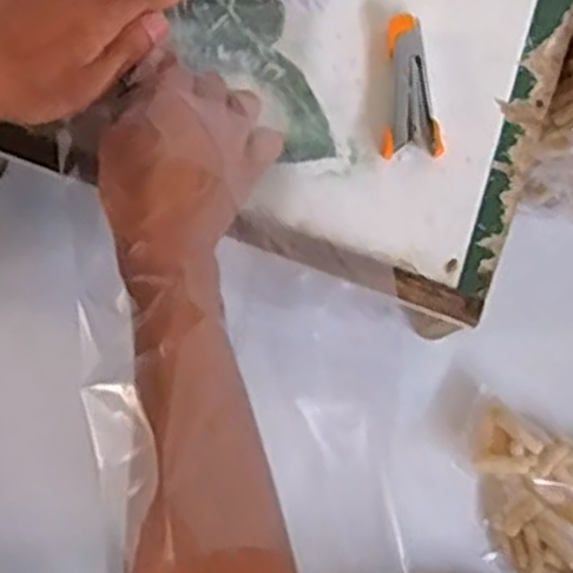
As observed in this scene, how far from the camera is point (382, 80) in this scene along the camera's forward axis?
0.563m

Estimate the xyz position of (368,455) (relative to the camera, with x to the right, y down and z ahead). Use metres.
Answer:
(0.061, 0.123, 0.679)

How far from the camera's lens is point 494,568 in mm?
674

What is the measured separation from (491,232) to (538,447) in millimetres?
193

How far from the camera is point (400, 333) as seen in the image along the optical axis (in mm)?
689

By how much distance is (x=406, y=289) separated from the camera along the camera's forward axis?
0.550m

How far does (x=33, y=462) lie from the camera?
0.701 meters

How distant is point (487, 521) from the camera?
67.9 centimetres

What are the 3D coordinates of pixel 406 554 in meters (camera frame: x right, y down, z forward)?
(0.086, 0.189, 0.664)

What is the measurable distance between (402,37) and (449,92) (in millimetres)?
48

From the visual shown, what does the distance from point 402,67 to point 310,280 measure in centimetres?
21.5

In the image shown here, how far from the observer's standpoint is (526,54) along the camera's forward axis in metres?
0.563

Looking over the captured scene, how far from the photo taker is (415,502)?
0.673 m

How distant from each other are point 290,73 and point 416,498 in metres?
0.324

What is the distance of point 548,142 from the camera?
23.34 inches

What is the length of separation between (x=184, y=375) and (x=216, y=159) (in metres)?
0.131

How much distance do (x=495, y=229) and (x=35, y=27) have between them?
0.985ft

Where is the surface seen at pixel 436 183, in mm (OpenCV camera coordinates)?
(95, -66, 557)
